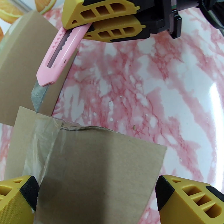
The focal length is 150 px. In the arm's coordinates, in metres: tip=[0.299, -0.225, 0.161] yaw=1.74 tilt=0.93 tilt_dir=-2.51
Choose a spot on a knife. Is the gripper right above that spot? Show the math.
Knife: at (58, 59)
Spot straight below the gripper: (88, 180)
Gap right in the image ≈ -0.016 m
Gap up in the image ≈ 0.091 m
Image right, in the arm's axes = (cos(yaw), sin(yaw)) = (cos(1.74), sin(1.74)) = (-0.168, 0.986)
Image up, in the arm's axes = (-sin(yaw), cos(yaw)) = (-0.986, -0.168)
Move = gap right * image right + gap up * image up = -0.016 * (-0.168, 0.986) + 0.091 * (-0.986, -0.168) = (-0.087, -0.031) m
Target = tip + move = (0.299, -0.225) + (-0.087, -0.031) = (0.212, -0.256) m
Length of the move = sqrt((-0.087)^2 + (-0.031)^2) = 0.092 m
Lined up (within 0.02 m)? 0.092 >= 0.02, so no
